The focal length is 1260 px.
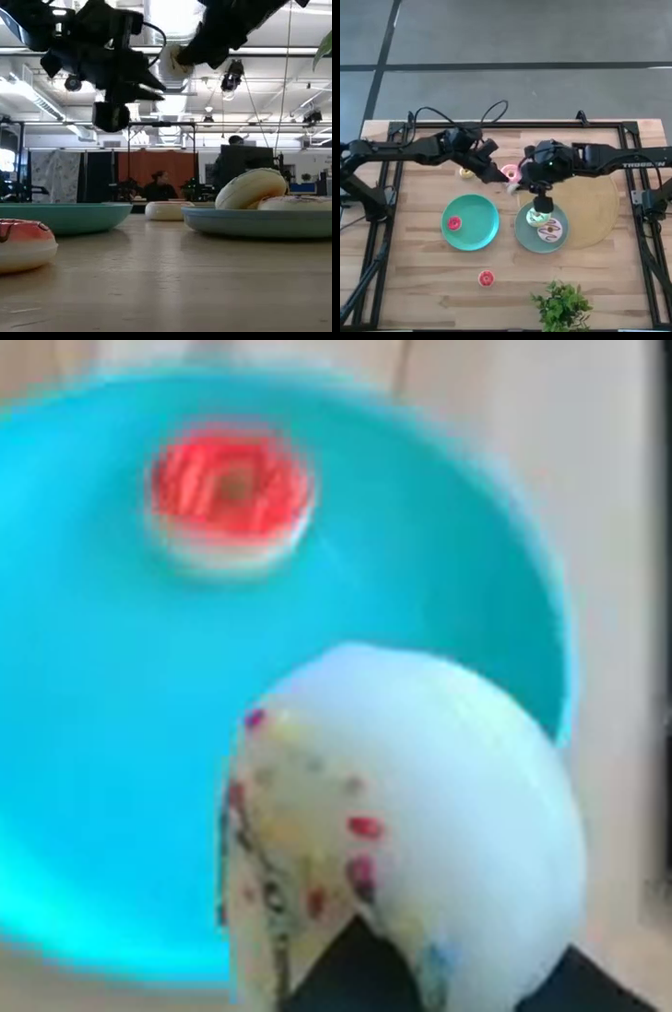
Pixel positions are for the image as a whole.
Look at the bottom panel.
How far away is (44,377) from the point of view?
0.427 m

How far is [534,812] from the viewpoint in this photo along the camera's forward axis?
9.6 cm

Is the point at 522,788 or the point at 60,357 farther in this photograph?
the point at 60,357

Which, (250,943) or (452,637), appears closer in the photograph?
(250,943)

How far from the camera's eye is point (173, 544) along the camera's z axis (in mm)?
377

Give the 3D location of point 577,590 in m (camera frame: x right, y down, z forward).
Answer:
(0.075, -0.026, 0.397)

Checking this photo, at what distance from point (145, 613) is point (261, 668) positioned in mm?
38

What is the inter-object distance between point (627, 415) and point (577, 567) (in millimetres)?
69

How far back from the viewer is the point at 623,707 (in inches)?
14.77

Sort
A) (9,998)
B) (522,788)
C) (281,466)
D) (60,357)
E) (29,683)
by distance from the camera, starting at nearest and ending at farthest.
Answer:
(522,788), (9,998), (29,683), (281,466), (60,357)

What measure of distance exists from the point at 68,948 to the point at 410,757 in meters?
0.224

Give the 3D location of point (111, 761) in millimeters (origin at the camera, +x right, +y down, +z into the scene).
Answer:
(-62, 24, 349)

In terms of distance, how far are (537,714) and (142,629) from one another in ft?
0.382

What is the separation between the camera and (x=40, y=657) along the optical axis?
36.4cm

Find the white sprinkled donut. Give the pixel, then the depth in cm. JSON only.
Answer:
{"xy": [405, 843], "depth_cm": 9.5}

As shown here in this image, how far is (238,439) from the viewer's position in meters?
0.394

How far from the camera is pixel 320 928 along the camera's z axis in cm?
10.5

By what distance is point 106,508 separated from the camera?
39.0 cm
